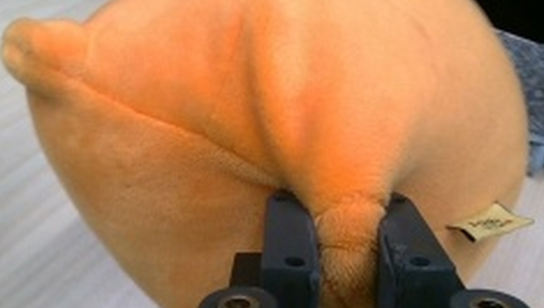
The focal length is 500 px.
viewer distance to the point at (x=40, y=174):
0.25 m.
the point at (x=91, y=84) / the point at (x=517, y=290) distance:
0.19 m.
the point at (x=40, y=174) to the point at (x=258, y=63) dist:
0.19 m.
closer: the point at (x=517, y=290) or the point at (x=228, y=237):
The point at (x=228, y=237).
